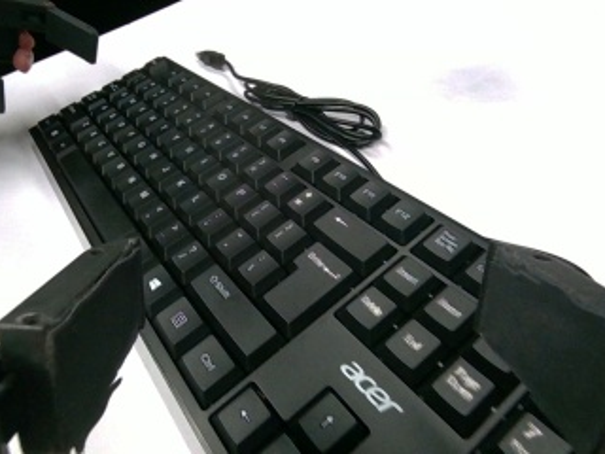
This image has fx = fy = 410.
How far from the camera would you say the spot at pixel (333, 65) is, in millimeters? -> approx. 325 millimeters
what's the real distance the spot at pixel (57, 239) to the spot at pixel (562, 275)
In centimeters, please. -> approx. 25 centimeters
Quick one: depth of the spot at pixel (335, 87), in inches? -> approx. 12 inches
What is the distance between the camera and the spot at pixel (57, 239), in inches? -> approx. 9 inches
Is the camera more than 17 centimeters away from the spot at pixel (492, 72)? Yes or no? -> yes
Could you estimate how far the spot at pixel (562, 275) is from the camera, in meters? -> approx. 0.08 meters
